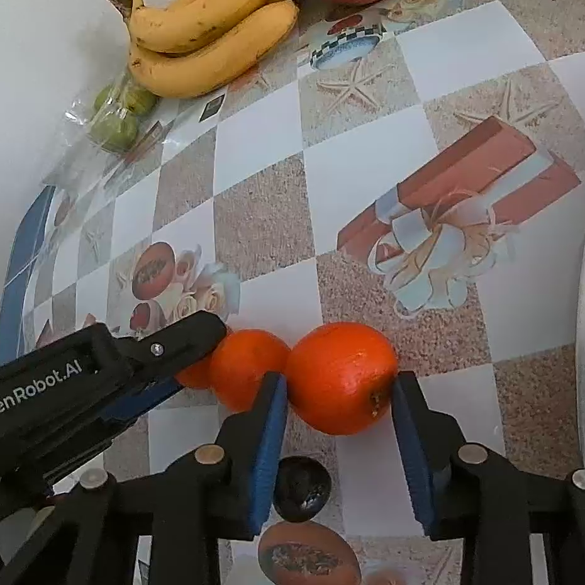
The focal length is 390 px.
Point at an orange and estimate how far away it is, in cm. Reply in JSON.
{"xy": [342, 368], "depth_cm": 11.6}
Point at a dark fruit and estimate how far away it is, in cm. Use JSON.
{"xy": [300, 485], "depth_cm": 13.0}
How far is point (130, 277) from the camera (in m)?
0.258
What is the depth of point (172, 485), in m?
0.064
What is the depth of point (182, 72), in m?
0.256
